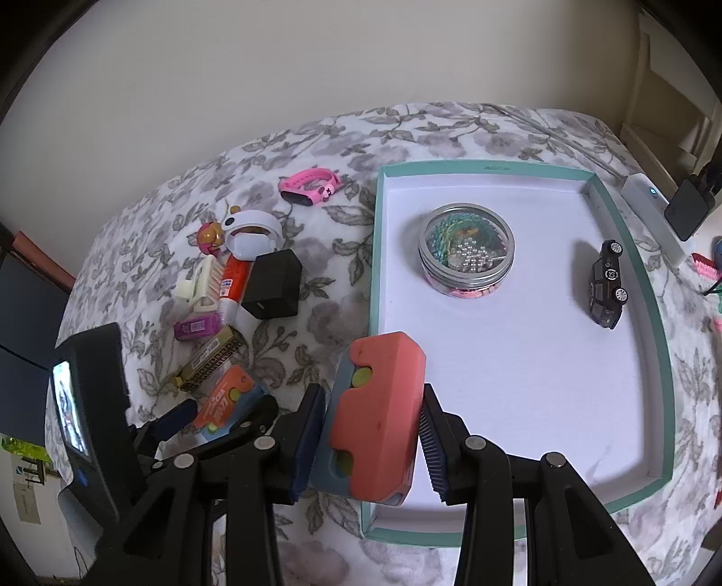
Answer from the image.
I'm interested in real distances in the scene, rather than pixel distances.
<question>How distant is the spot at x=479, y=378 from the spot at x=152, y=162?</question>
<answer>71.3 cm.</answer>
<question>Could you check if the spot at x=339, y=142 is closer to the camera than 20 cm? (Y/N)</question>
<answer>N.</answer>
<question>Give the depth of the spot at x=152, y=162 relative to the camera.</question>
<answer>40.8 cm.</answer>
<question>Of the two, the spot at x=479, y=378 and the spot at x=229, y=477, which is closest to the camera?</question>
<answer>The spot at x=229, y=477.</answer>
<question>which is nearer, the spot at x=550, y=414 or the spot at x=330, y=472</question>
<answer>The spot at x=330, y=472.</answer>
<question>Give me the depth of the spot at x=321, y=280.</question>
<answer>23.4 cm.</answer>
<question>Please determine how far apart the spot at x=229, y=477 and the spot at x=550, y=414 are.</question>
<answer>18.6 cm.</answer>
